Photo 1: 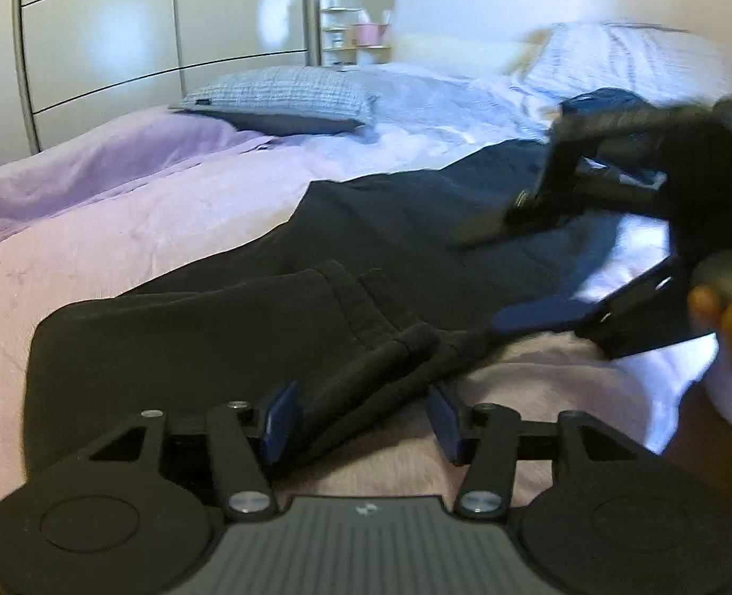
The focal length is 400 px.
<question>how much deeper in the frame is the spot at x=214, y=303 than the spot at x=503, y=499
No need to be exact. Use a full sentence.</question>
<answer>How much farther the spot at x=214, y=303 is than the spot at x=503, y=499 from the camera: 13 cm.</answer>
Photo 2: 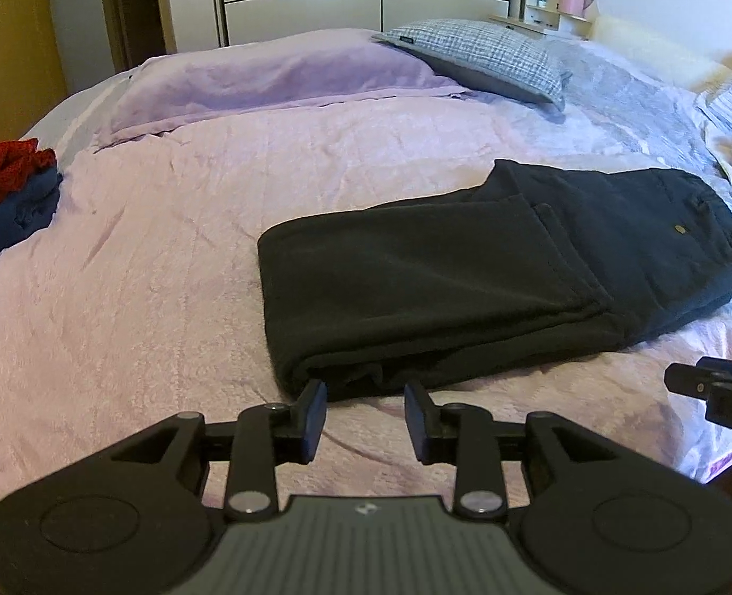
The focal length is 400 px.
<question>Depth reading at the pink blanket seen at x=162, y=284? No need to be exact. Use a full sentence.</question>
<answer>As far as I can tell, the pink blanket seen at x=162, y=284 is 32 cm from the camera.</answer>
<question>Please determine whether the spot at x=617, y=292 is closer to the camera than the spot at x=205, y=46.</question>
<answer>Yes.</answer>
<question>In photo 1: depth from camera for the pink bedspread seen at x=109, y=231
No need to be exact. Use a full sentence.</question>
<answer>In camera coordinates, the pink bedspread seen at x=109, y=231 has a depth of 45 cm.</answer>
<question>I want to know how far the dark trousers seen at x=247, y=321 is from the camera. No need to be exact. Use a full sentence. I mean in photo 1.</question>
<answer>From where the picture was taken, the dark trousers seen at x=247, y=321 are about 18 cm away.</answer>
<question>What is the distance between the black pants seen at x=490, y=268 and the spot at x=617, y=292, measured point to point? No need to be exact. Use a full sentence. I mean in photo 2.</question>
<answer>The straight-line distance between the black pants seen at x=490, y=268 and the spot at x=617, y=292 is 12 cm.</answer>
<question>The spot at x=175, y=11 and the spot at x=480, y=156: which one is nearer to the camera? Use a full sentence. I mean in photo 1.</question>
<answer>Of the spot at x=175, y=11 and the spot at x=480, y=156, nearest the camera position is the spot at x=480, y=156.</answer>
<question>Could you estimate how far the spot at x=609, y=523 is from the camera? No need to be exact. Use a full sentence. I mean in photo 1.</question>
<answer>Looking through the camera, the spot at x=609, y=523 is about 5 cm away.</answer>
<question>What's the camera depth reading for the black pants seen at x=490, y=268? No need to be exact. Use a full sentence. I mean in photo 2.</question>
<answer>The black pants seen at x=490, y=268 appear at a camera distance of 30 cm.</answer>
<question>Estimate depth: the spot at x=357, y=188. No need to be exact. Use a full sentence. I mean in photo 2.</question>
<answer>Relative to the camera, the spot at x=357, y=188 sits at a depth of 47 cm.</answer>
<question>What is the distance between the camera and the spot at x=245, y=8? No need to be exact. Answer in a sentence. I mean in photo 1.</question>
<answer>The camera's distance to the spot at x=245, y=8 comes out to 177 cm.</answer>
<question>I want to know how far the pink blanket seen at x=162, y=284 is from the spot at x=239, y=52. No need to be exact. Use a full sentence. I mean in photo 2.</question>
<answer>As the crow flies, the pink blanket seen at x=162, y=284 to the spot at x=239, y=52 is 65 cm.</answer>
